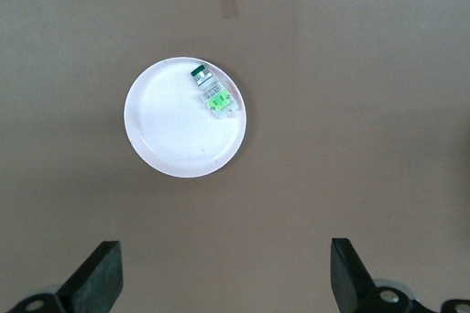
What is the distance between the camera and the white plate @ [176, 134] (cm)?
Depth: 55.9 centimeters.
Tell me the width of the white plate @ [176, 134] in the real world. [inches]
Maybe 7.3 inches.
